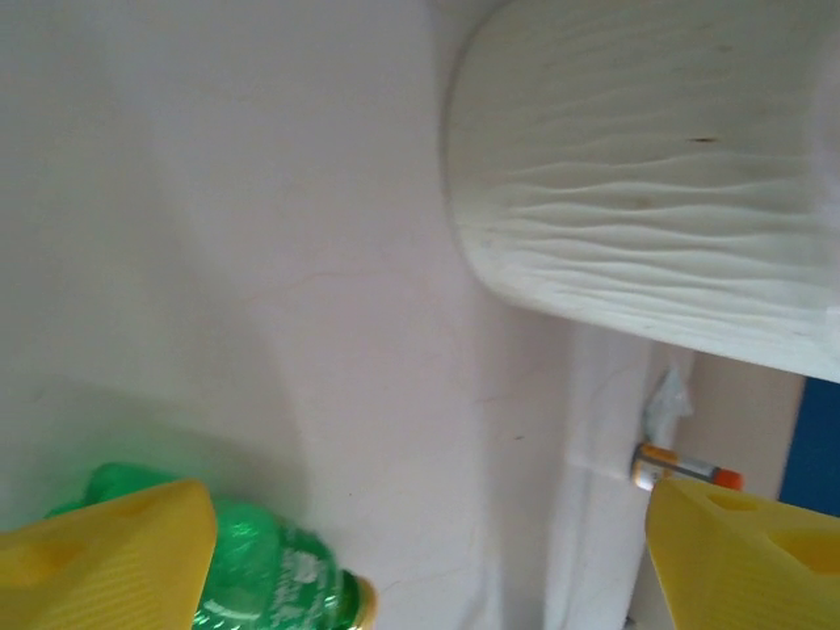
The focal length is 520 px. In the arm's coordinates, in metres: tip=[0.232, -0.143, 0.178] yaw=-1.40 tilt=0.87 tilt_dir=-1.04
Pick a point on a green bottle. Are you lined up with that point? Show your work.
Green bottle: at (276, 578)
Where the gripper would land, going straight down: (123, 358)
Offset right in the image ≈ 0.028 m
Offset up in the image ≈ -0.085 m
Image right, in the arm's axes = (cos(yaw), sin(yaw)) = (cos(-1.40), sin(-1.40)) = (0.170, -0.985)
Image up, in the arm's axes = (-sin(yaw), cos(yaw)) = (0.985, 0.170)
Move = offset right × image right + offset up × image up = 0.028 × (0.170, -0.985) + (-0.085) × (0.985, 0.170) = (-0.079, -0.042) m
New position = tip + move = (0.232, -0.143) + (-0.079, -0.042) = (0.153, -0.185) m
Length of the move = √((-0.079)² + (-0.042)²) = 0.089 m
Lined up (within 0.02 m)? 0.089 ≥ 0.02, so no
